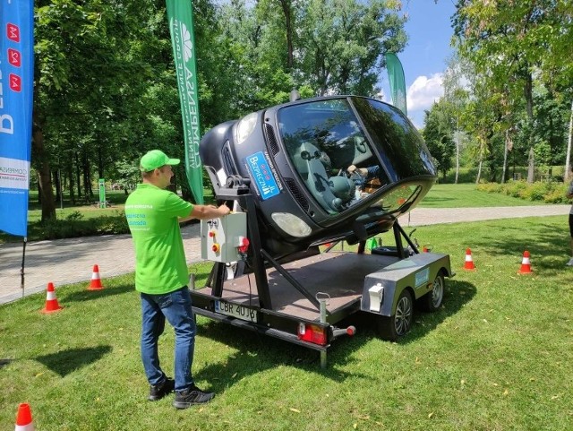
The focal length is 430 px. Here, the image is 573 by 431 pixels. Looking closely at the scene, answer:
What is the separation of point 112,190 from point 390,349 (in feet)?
184

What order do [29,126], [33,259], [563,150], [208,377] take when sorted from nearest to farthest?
[208,377], [29,126], [33,259], [563,150]

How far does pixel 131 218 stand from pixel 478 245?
905 centimetres

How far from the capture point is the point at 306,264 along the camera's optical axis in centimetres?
624

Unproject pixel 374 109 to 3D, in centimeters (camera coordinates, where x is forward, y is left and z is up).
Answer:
(486, -100, 120)

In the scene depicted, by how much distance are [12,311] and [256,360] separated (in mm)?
3999

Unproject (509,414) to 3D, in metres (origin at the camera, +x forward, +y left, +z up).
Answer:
(3.34, -1.75, -1.55)

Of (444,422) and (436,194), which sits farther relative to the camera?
(436,194)

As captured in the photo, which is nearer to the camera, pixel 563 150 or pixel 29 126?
pixel 29 126

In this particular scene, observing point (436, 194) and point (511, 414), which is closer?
point (511, 414)

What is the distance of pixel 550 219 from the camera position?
49.4 feet

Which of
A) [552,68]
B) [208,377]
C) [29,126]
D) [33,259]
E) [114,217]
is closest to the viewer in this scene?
[208,377]

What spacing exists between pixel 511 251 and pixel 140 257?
28.4ft

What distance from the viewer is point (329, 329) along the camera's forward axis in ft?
12.5

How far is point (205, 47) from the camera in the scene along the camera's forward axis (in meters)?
21.8

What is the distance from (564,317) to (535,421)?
104 inches

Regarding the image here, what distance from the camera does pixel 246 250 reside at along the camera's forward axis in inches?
169

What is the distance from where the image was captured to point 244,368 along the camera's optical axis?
4148mm

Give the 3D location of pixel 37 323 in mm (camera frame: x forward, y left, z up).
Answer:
(5613, 3275, -1411)

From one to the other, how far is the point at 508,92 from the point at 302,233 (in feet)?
25.3

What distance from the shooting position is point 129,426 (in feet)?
10.7

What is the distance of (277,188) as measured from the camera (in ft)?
14.4

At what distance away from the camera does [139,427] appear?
3236 mm
